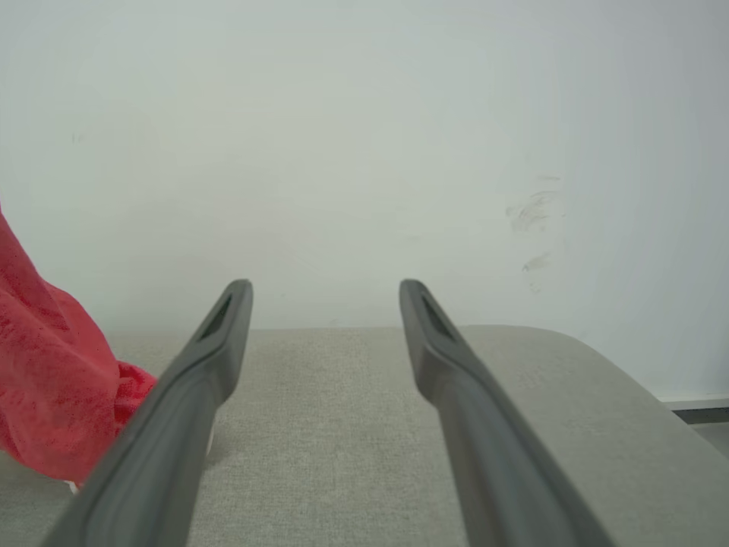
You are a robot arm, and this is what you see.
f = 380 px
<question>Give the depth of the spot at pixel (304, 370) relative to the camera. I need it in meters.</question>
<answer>0.380</answer>
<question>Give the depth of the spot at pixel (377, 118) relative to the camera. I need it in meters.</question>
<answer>0.562</answer>
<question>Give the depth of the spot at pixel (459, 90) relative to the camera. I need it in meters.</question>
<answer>0.561</answer>
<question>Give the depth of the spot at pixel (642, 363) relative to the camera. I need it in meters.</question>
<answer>0.762</answer>
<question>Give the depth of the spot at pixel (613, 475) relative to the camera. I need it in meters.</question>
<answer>0.285</answer>
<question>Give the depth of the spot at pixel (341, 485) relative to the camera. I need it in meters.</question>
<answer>0.256</answer>
